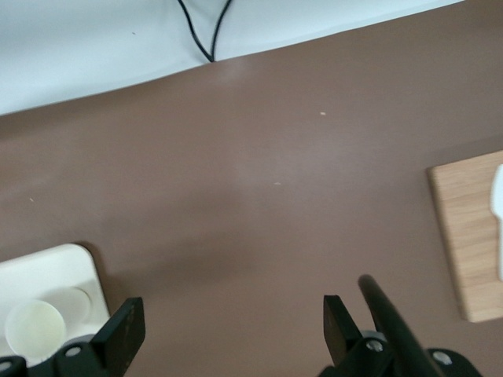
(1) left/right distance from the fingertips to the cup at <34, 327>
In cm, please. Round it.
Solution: 29 cm left
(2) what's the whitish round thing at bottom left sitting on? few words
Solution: a white tray
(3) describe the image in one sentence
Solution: A wrist-camera view of a brown surface with a translucent white cup-like object on a white tray at left, a wooden board with a white item on it at right, black gripper parts along the bottom, and a black cable against a white area at the top.
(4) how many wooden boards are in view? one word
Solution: One
